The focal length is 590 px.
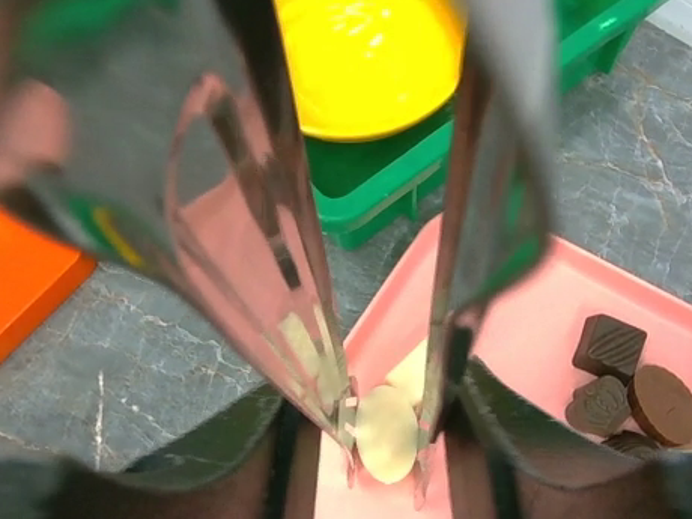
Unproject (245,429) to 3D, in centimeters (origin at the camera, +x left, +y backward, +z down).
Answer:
(1.5, -8.8, 2.5)

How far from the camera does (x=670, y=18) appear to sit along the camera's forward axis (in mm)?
361

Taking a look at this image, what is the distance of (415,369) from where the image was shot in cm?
27.1

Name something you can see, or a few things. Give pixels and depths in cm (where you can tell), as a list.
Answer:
- yellow bowl (361, 42): 30.8 cm
- pink tray (545, 360): 27.0 cm
- cream oval chocolate (388, 432)

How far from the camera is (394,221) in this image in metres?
0.309

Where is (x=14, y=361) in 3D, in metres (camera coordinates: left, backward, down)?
(0.162, -0.299, 0.050)

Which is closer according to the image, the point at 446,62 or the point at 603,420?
the point at 603,420

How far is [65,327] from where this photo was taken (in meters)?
0.304

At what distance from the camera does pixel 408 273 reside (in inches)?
11.51

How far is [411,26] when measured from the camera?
0.991 feet

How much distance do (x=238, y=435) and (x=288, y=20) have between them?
27.6 centimetres

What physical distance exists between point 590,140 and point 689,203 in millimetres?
63

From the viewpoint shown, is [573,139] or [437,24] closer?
[437,24]

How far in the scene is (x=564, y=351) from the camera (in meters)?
0.271

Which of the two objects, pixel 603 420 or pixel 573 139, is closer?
pixel 603 420

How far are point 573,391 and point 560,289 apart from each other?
0.051 meters

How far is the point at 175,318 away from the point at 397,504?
0.462 ft

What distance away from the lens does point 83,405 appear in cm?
28.6
